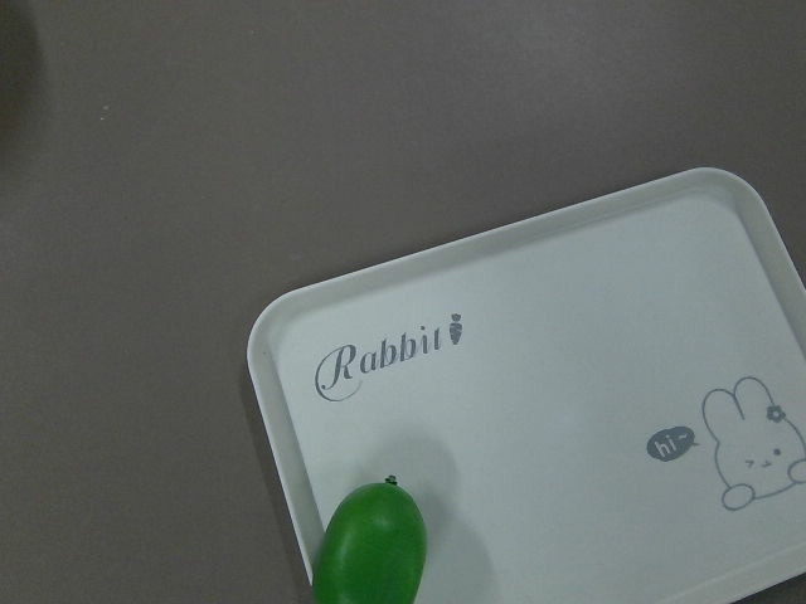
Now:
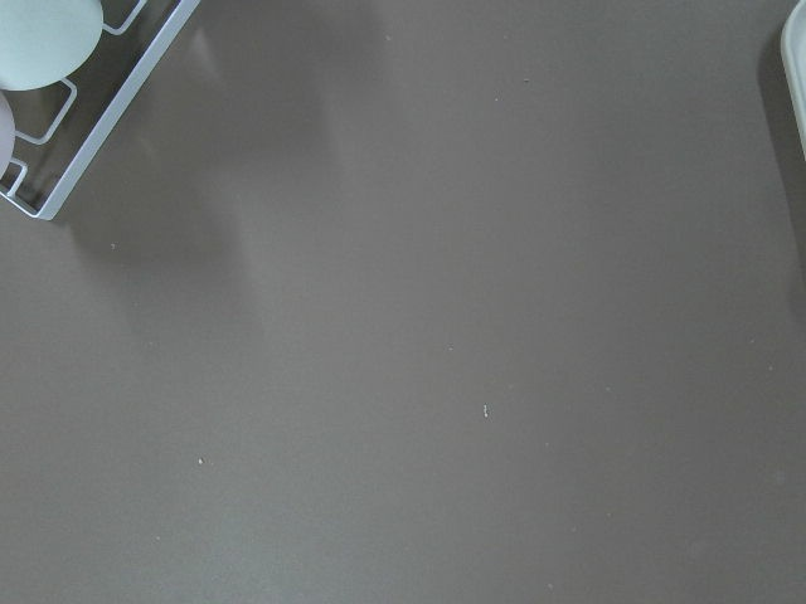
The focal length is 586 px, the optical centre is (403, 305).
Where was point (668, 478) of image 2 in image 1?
out of view
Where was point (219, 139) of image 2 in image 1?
out of view
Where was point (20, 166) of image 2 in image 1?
out of view
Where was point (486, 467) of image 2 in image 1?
out of view
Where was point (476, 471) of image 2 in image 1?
out of view
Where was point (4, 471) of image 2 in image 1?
out of view
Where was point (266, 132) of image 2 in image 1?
out of view
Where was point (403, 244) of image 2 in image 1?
out of view
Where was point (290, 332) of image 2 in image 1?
out of view
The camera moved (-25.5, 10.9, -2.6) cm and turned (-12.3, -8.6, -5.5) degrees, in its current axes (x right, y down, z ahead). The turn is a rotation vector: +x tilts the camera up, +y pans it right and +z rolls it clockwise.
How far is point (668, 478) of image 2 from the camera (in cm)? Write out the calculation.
Match in image 1: out of view, so can't triangulate
Depth by eye ~ 35.6 cm
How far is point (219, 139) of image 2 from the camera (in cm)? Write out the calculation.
Match in image 1: out of view, so can't triangulate
Depth by eye ~ 37.9 cm
